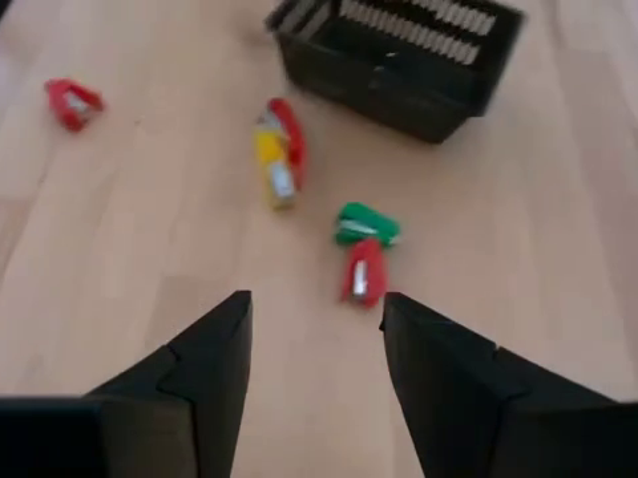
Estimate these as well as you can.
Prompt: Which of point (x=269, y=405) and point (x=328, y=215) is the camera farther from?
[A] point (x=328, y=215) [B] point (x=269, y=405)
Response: A

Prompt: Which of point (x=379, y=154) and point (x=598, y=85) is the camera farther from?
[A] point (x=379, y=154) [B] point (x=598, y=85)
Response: B

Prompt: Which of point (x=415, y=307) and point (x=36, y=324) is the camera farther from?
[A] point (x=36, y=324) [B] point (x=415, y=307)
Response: A

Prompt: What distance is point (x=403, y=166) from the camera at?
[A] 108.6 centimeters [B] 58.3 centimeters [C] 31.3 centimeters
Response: C

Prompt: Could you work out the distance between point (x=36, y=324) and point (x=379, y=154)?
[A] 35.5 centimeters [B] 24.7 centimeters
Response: B

